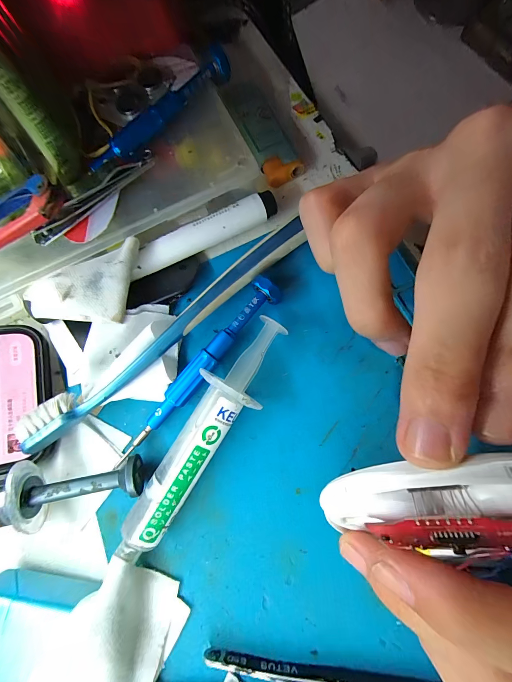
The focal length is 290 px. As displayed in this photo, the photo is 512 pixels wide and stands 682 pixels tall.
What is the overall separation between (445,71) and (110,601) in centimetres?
251.4

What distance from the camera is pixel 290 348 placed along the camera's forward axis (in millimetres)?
146

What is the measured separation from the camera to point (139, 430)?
14.7 cm

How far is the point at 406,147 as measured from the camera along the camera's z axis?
6.690 feet

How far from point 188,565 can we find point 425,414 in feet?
0.406

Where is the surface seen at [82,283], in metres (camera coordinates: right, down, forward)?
(-0.083, -0.027, 0.137)

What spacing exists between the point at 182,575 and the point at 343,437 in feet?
0.313

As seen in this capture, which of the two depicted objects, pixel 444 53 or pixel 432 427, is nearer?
pixel 432 427

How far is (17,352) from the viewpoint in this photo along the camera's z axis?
148 mm

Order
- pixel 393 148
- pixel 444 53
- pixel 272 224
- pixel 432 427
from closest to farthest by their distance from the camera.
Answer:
pixel 432 427 → pixel 272 224 → pixel 444 53 → pixel 393 148

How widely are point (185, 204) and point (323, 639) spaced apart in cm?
20.4

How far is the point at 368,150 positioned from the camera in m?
0.847

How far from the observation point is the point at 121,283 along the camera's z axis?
0.454 ft

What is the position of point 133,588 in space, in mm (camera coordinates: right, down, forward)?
(-51, 104, 120)

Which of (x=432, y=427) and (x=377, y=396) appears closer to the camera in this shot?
(x=432, y=427)

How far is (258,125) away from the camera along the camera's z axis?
176 mm

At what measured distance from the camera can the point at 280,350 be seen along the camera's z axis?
0.146 meters

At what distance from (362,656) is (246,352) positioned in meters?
0.131

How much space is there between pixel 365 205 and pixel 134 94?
0.505 feet

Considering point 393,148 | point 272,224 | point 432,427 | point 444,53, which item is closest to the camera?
point 432,427

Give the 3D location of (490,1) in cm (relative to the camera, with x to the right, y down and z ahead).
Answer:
(109.8, -159.1, 134.5)

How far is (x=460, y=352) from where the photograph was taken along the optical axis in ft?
0.234

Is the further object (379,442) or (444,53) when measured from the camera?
(444,53)
